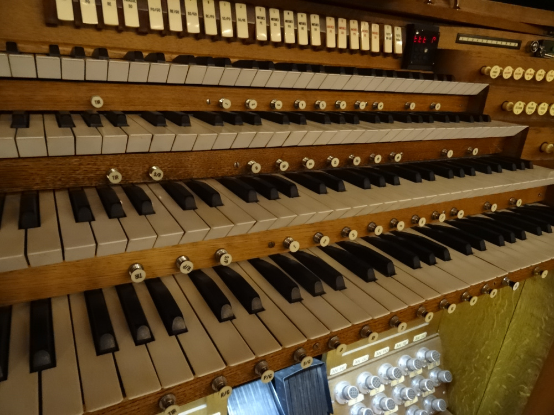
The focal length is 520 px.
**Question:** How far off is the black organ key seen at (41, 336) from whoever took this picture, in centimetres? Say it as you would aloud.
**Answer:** fifty-eight centimetres

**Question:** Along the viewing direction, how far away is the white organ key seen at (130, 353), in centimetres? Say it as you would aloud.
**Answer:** sixty centimetres

